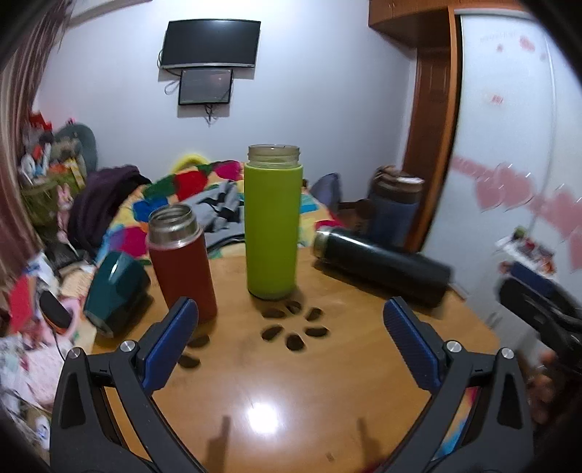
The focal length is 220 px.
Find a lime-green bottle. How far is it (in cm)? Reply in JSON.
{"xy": [273, 171], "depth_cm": 20.3}
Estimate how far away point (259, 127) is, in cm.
167.1
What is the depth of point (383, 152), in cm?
217.4
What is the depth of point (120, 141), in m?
1.275
